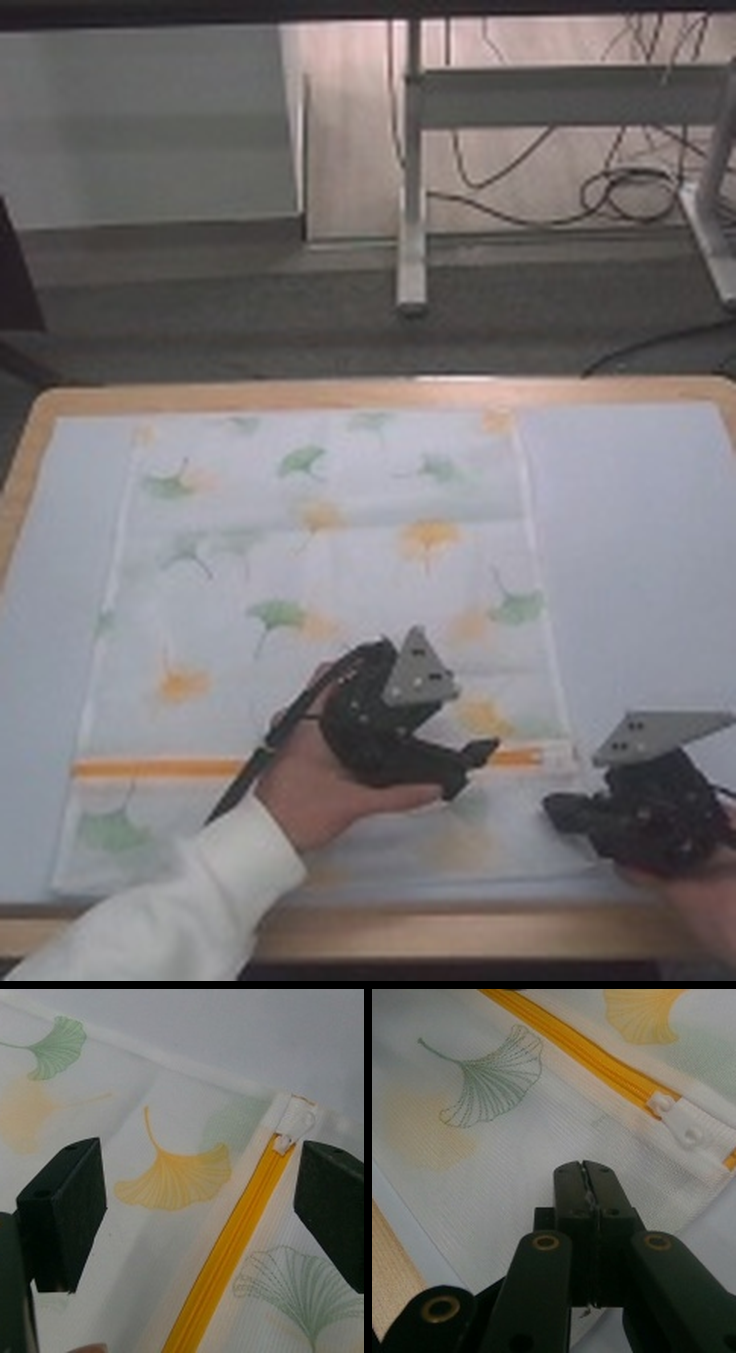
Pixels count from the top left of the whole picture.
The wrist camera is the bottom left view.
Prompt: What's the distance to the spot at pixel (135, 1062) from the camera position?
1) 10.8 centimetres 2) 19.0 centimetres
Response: 2)

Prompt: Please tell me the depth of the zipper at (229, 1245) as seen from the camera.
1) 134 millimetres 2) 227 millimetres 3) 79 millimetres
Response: 1)

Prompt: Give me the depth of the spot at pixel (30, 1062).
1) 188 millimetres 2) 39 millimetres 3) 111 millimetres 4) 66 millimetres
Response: 1)

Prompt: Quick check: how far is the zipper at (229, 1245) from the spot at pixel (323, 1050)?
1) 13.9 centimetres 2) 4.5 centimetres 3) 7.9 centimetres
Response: 1)

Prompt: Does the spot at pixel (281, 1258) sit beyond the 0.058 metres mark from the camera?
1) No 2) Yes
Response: 2)

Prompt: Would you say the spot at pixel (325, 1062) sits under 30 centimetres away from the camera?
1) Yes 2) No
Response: 1)

